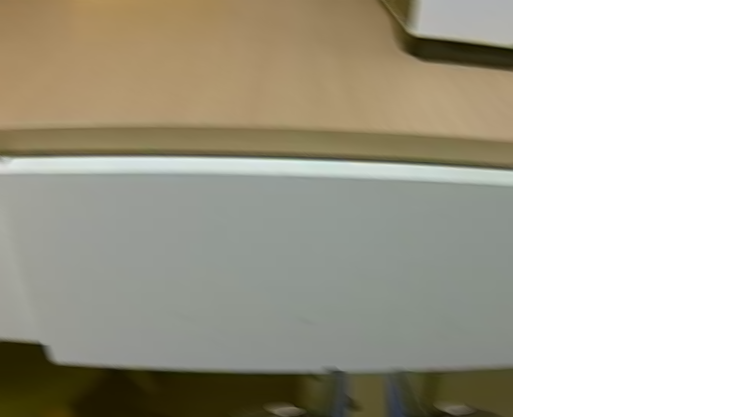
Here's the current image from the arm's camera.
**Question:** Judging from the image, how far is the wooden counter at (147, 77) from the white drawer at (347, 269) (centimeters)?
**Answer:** 19.3 cm

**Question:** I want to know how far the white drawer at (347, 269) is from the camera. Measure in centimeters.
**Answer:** 39.1 cm

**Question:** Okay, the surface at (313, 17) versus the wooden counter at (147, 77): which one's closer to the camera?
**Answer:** The wooden counter at (147, 77)

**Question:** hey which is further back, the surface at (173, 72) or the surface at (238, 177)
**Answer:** The surface at (173, 72)

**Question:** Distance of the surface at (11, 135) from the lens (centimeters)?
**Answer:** 31.9 cm

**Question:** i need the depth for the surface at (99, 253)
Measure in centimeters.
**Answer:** 36.2 cm

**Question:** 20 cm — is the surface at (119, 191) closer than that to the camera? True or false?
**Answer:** False

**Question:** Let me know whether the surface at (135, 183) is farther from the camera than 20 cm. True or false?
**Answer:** True

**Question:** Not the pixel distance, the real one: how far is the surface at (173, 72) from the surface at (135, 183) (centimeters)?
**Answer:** 10.1 cm

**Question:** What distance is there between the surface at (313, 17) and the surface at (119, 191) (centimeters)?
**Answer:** 31.2 cm

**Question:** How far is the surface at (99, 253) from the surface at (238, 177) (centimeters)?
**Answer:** 10.5 cm

